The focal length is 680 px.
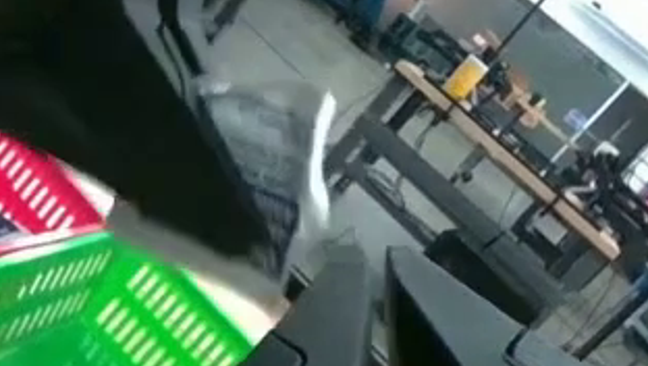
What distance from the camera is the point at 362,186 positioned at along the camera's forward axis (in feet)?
11.087

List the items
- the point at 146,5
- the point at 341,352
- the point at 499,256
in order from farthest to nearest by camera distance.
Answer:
the point at 499,256 → the point at 146,5 → the point at 341,352

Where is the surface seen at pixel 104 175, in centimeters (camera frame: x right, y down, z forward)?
(-4.6, -0.2, 14.3)

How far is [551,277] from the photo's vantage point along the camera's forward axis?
288.4 cm

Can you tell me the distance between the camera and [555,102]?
153.41 inches

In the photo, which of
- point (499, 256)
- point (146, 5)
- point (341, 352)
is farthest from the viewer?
point (499, 256)

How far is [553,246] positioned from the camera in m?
3.393

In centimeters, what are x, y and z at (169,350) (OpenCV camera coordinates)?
(-7.9, 8.5, 34.7)

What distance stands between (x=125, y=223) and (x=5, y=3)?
2.00 inches

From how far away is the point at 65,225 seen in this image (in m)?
0.345

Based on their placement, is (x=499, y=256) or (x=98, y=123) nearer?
(x=98, y=123)

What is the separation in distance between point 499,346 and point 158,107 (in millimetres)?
91

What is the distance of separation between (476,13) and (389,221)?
1479 mm

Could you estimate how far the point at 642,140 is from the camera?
3.709 m

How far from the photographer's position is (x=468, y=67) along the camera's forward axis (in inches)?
116.02

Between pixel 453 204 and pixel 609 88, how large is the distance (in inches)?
58.99

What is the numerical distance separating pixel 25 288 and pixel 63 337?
5.9 centimetres

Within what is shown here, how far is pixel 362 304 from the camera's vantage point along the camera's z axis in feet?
0.271

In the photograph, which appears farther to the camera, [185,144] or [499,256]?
[499,256]

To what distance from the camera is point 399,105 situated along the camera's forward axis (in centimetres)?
327.0

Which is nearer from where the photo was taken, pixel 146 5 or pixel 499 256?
pixel 146 5

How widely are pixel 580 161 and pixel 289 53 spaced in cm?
202.2

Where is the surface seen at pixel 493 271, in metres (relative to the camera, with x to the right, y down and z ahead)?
(0.654, 0.338, 2.615)
